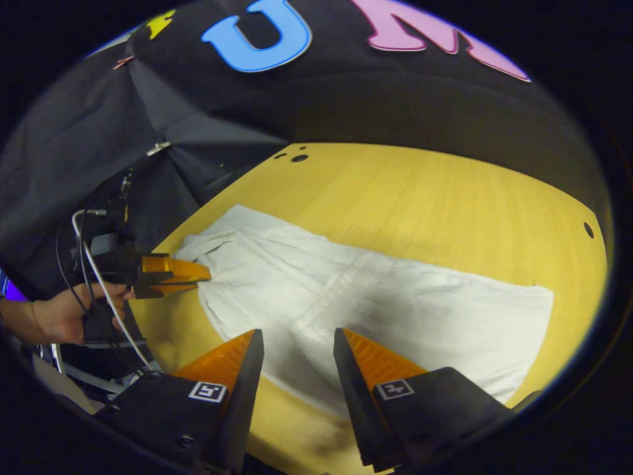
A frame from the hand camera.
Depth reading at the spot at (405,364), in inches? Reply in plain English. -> That's 3.5 inches.
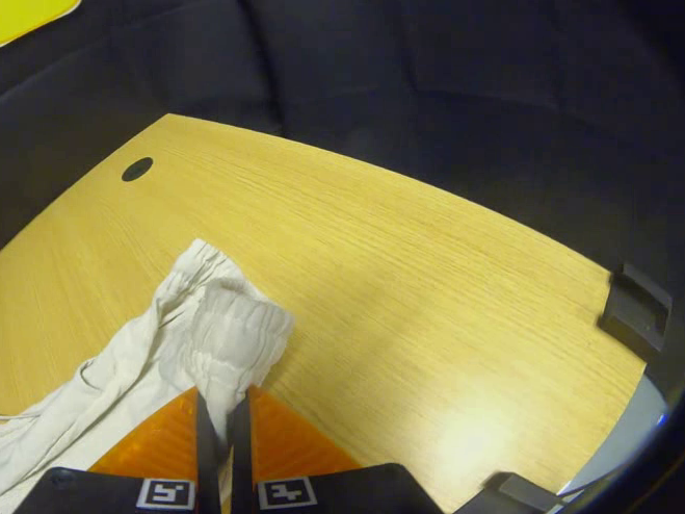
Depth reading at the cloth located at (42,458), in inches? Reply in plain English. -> That's 5.0 inches.
